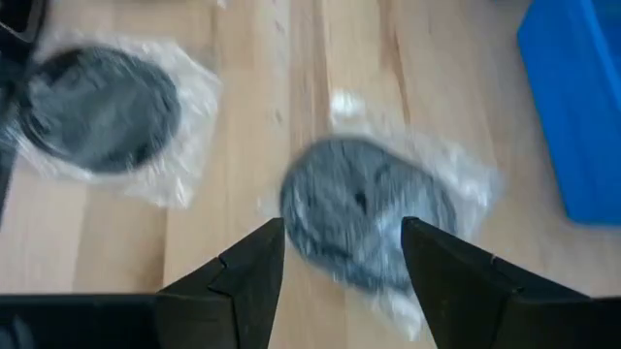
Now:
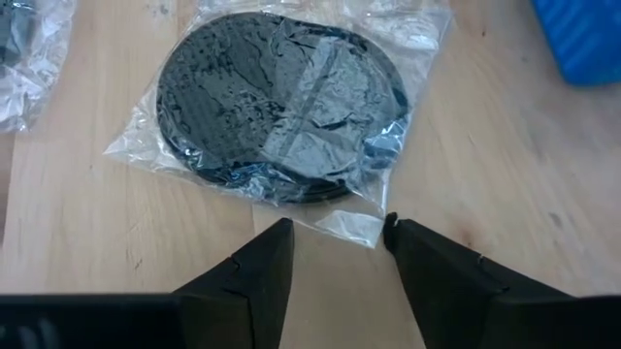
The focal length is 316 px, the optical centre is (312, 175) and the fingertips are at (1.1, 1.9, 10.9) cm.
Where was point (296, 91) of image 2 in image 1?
[386, 215]
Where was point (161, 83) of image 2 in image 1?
[286, 184]
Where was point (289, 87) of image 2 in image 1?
[382, 211]
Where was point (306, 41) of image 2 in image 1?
[397, 179]
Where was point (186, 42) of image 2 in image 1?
[307, 158]
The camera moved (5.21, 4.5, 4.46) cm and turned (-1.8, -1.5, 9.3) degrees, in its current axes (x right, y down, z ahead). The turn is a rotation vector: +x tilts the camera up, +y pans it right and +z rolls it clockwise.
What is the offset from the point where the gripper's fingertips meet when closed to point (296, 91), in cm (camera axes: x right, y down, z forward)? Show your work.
Same point in image 1: (386, 215)
Lens distortion: small
Without the rotation = (386, 215) rotated by (1.8, 1.5, -9.3) degrees = (399, 192)
Disparity in x = 399 - 296 = 103 px
Pixels from centre = 399 - 312 = 87 px
Depth = (focal length * move right - pixels from centre * move ahead) / disparity = (316 * 5.21 - 87 * 4.46) / 103 = (1646.36 - 388.02) / 103 = 1258.34 / 103 = 12.2 cm
Right of the camera = (x - centre x) * depth / focal length = (296 - 312) * 12.2 / 316 = -0.6 cm
Down from the camera = (y - centre y) * depth / focal length = (91 - 175) * 12.2 / 316 = -3.2 cm
From the fingertips = (right, down, depth) - fingertips = (-0.6, -3.2, 12.2) - (1.1, 1.9, 10.9) = (-1.7, -5.1, 1.3) cm
Would closing now pinch that exact spot? no
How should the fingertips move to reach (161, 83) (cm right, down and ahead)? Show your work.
Same point in image 1: (286, 184)
Lens distortion: small
Without the rotation = (286, 184) rotated by (1.8, 1.5, -9.3) degrees = (295, 178)
Disparity in x = 295 - 161 = 134 px
Pixels from centre = 295 - 312 = -17 px
Depth = (focal length * move right - pixels from centre * move ahead) / disparity = (316 * 5.21 - (-17) * 4.46) / 134 = (1646.36 - (-75.82)) / 134 = 1722.18 / 134 = 12.9 cm
Right of the camera = (x - centre x) * depth / focal length = (161 - 312) * 12.9 / 316 = -6.2 cm
Down from the camera = (y - centre y) * depth / focal length = (83 - 175) * 12.9 / 316 = -3.8 cm
From the fingertips = (right, down, depth) - fingertips = (-6.2, -3.8, 12.9) - (1.1, 1.9, 10.9) = (-7.3, -5.7, 2.0) cm
Would closing now pinch that exact spot? no
